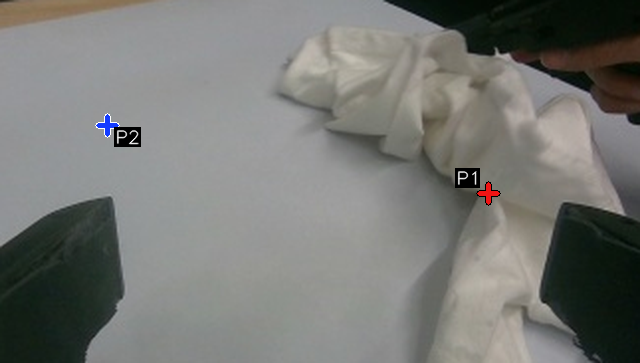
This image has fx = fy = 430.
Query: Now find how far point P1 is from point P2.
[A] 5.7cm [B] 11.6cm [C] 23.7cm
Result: [C] 23.7cm
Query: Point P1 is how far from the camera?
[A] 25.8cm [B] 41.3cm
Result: [A] 25.8cm
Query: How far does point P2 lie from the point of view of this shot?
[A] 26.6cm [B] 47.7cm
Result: [A] 26.6cm
